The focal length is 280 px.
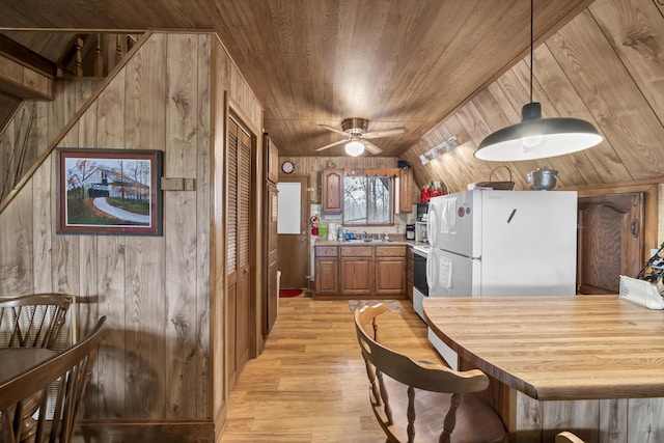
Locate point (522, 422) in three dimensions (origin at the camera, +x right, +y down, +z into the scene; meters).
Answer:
(0.68, 0.72, 0.98)

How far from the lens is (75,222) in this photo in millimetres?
1647

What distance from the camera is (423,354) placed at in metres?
2.72

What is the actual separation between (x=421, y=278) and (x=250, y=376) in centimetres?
224

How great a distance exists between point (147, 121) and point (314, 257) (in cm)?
320

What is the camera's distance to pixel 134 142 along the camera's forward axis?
1.65m

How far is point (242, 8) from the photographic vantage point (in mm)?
1501

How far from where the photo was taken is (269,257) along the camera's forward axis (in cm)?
295

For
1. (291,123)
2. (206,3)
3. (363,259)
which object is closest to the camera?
(206,3)

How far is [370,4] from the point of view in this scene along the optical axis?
146 cm

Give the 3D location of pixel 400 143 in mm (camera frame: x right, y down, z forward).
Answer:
(1048, -1182, 4180)

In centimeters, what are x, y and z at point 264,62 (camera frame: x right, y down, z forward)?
(-50, -116, 202)

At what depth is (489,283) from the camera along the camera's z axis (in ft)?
6.89

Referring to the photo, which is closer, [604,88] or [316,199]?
[604,88]

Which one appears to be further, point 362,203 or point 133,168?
point 362,203

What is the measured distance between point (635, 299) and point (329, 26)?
7.45ft

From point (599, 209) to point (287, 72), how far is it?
8.54 feet

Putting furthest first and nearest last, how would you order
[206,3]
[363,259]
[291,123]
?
[363,259] → [291,123] → [206,3]

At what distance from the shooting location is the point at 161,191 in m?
1.66

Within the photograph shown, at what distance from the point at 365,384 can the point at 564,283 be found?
1.73 m

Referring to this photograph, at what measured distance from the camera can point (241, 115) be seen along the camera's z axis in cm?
214

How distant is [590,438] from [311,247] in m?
4.28

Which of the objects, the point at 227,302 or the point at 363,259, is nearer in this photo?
the point at 227,302
